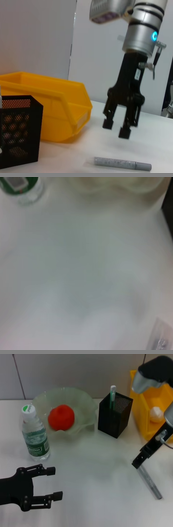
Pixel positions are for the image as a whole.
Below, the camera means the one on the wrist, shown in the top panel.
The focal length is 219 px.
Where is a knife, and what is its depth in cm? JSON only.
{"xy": [122, 164], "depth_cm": 42.9}
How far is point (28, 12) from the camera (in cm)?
60.5
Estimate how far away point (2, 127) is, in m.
0.358
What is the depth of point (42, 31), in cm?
68.6
